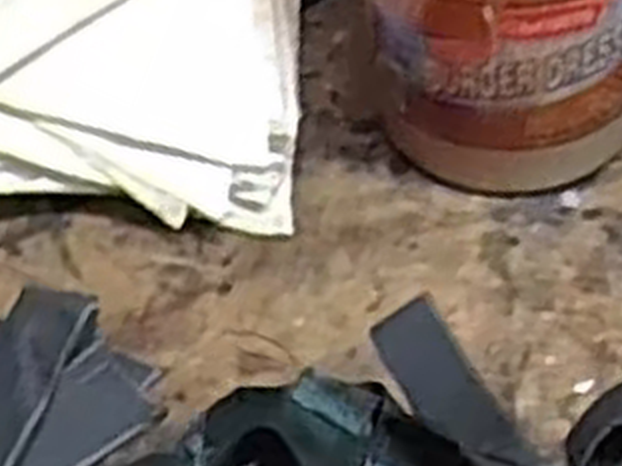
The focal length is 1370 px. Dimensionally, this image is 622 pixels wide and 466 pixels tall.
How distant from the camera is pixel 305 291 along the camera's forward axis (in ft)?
1.666

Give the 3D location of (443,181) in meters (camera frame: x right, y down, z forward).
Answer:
(0.052, -0.021, 0.539)

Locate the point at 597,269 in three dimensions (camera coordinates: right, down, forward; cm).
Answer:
(10.6, 1.3, 50.3)

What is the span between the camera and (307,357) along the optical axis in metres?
0.486

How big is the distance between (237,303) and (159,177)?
0.191ft

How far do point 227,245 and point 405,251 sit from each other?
6.8 centimetres

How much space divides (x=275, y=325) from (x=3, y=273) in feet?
0.358

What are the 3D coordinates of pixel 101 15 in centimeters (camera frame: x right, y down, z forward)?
(-8.1, -8.4, 53.4)

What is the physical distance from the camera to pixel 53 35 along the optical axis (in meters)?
0.528

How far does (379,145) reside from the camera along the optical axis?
555 mm

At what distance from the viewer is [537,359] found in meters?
0.478

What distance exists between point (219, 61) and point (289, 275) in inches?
3.48

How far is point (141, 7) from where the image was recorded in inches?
21.12

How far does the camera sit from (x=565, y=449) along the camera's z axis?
449 mm

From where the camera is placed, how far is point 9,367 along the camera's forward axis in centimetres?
47.7

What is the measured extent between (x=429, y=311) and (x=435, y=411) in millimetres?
44

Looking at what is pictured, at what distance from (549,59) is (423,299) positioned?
97mm

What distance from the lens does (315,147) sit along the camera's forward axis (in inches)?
21.87
